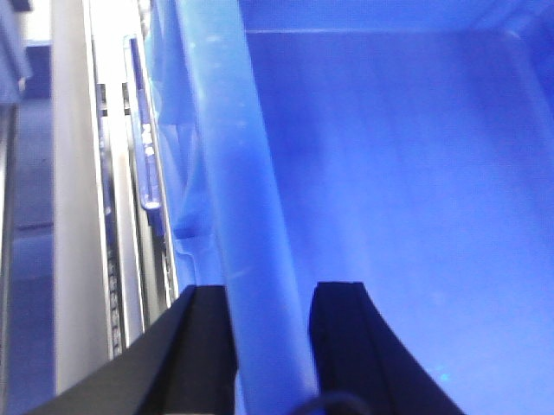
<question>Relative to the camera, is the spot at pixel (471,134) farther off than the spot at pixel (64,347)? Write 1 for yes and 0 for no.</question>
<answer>1</answer>
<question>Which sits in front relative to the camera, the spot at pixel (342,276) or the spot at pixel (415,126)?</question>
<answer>The spot at pixel (342,276)</answer>
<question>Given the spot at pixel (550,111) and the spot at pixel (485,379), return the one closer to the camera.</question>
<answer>The spot at pixel (485,379)</answer>
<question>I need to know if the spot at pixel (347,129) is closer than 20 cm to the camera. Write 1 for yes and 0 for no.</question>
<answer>0</answer>
